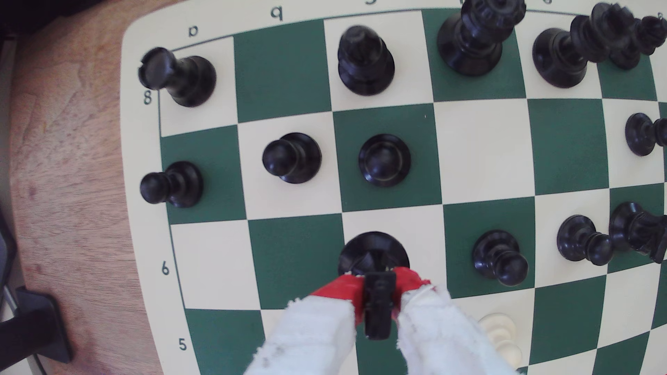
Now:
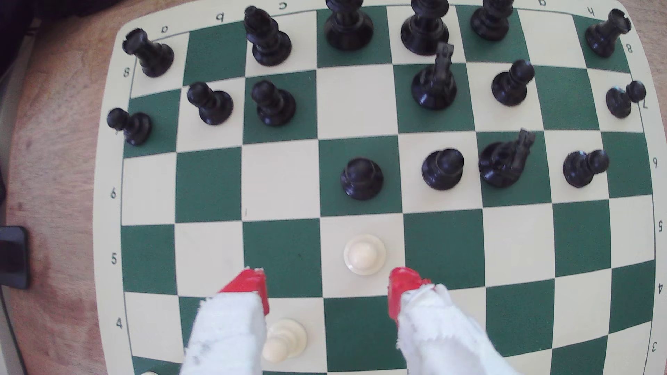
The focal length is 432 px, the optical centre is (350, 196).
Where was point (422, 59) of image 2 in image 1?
[560, 93]
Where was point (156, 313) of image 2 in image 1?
out of view
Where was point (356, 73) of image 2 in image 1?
[485, 111]
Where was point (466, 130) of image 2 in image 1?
[602, 186]
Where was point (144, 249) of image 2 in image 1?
[223, 337]
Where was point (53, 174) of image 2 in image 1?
[73, 234]
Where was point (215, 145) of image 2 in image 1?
[303, 211]
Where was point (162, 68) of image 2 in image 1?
[202, 95]
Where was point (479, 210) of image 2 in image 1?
[604, 277]
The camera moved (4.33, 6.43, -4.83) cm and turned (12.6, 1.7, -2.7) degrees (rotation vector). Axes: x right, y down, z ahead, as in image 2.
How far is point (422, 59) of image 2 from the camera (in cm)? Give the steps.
Same point in image 1: (560, 93)
Lens distortion: too large to triangulate
Depth by eye ≈ 20.1 cm
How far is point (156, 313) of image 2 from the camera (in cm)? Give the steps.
Same point in image 1: out of view, so can't triangulate
Depth by eye ≈ 19.4 cm
